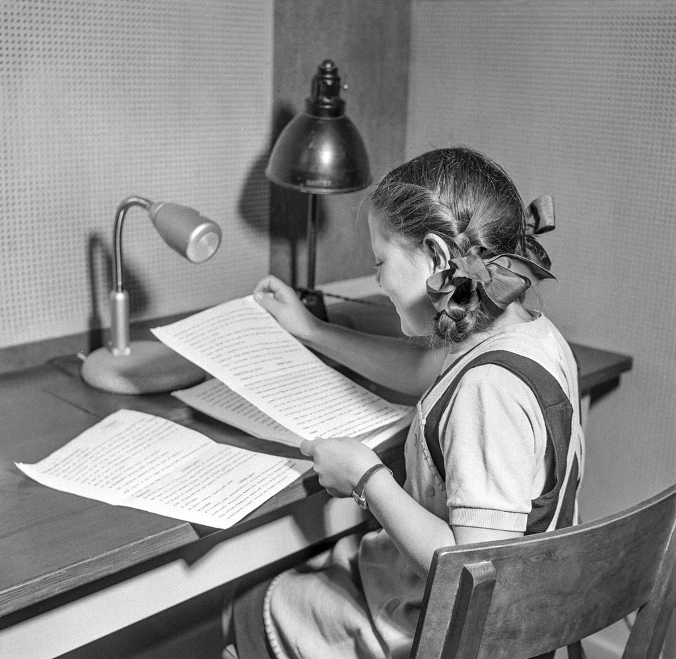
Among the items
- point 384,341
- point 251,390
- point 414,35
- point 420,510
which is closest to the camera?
point 420,510

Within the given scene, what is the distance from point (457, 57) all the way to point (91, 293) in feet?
3.35

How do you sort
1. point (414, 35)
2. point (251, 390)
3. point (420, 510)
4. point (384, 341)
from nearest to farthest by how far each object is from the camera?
point (420, 510) < point (251, 390) < point (384, 341) < point (414, 35)

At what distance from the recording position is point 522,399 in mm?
1012

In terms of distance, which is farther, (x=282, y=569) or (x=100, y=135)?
(x=282, y=569)

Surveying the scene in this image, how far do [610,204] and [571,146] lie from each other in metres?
0.16

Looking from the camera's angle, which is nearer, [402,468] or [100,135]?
[402,468]

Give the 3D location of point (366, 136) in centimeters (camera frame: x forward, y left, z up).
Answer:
(211, -7, 48)

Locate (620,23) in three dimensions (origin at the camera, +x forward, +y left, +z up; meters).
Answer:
(1.70, -0.57, 0.62)

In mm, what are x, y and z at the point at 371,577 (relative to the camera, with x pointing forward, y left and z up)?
(1250, -49, -368)

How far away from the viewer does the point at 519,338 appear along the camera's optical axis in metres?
1.10

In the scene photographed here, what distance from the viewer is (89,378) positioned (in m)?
1.48

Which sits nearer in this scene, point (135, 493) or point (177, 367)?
point (135, 493)

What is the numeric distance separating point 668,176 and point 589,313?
338 millimetres

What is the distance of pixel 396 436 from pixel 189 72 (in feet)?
2.97

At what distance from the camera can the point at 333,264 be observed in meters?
2.14

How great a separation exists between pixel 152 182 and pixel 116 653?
106cm

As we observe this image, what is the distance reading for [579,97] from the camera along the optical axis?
1.80 m

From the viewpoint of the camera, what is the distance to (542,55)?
184cm

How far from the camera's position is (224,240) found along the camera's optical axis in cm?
190

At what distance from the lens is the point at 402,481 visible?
1423 mm

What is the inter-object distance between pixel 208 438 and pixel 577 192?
103cm

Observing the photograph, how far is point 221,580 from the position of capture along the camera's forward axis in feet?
3.89
